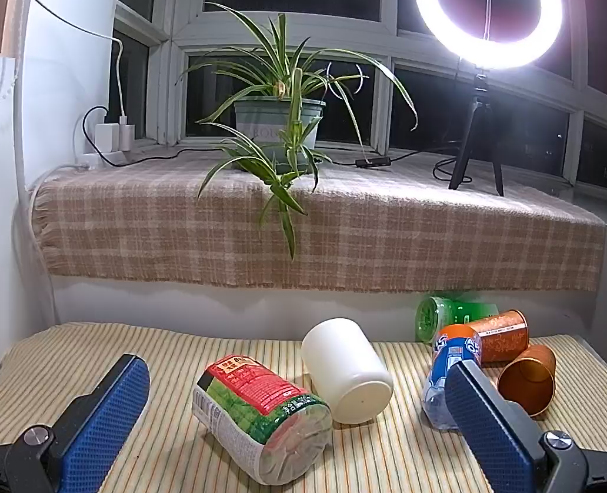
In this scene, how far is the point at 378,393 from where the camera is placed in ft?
1.025

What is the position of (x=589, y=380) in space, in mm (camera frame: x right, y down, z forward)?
(414, 187, 372)

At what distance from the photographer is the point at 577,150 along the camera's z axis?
117.8 cm

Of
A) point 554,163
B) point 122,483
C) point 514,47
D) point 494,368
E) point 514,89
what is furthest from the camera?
point 554,163

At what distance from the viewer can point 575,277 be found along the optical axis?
49.8 centimetres

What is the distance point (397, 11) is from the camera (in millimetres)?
1009

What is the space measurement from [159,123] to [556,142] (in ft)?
5.027

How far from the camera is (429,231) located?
45.9 cm

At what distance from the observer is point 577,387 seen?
1.188 feet

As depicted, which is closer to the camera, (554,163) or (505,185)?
(505,185)

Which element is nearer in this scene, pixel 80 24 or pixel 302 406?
pixel 302 406

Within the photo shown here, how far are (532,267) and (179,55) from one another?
3.717 feet

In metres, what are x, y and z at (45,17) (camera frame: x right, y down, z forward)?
(-0.391, -0.358, 0.365)

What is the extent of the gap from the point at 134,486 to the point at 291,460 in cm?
13.5

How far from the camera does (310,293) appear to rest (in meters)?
0.486

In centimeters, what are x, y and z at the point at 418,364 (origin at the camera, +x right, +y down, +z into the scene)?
(14.8, 14.9, 42.9)

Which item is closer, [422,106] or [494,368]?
[494,368]

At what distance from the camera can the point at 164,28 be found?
94.3 centimetres

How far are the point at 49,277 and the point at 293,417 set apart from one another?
43.9 centimetres

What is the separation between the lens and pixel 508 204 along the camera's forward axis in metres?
0.484

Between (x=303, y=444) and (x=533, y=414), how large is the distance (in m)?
0.273

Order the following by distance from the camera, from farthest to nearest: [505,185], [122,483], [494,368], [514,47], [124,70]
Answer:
[124,70]
[505,185]
[514,47]
[494,368]
[122,483]

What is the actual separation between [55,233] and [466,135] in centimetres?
64.1
